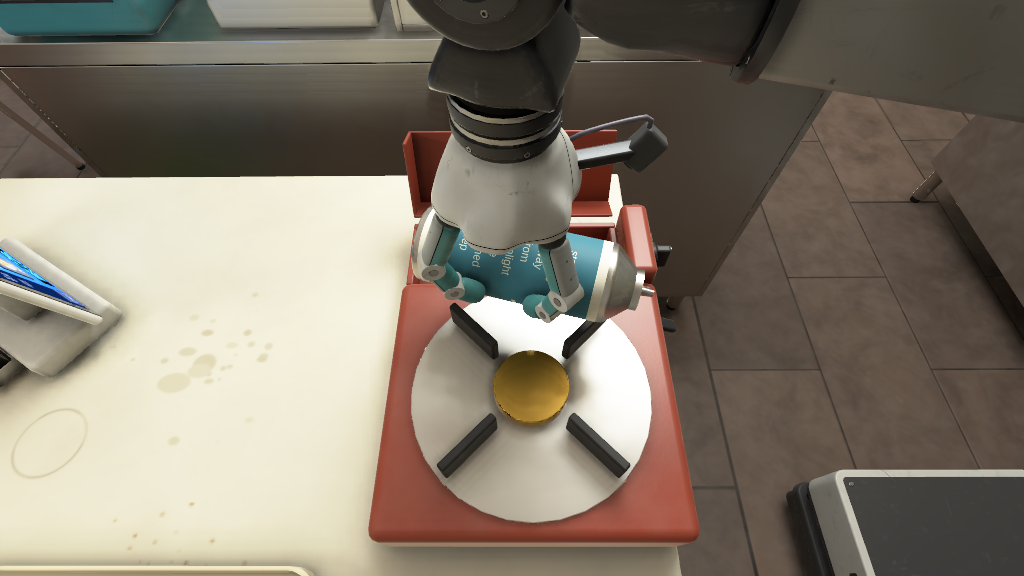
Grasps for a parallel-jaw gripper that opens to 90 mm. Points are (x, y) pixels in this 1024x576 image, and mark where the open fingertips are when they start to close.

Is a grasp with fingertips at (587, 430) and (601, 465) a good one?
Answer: No

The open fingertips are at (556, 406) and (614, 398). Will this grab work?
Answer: No

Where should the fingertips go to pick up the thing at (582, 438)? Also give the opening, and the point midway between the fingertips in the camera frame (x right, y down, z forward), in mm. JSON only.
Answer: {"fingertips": [[582, 461], [605, 435]], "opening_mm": 30, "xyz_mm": [70, 135, 405]}

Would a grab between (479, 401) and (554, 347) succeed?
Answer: No

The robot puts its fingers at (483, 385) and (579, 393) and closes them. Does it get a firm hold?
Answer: Yes

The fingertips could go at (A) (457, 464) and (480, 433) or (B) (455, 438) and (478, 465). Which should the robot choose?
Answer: B

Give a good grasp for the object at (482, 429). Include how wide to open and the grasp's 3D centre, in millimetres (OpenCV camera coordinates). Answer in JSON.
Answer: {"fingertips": [[457, 435], [481, 462]], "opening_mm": 31, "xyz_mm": [-36, 136, 406]}

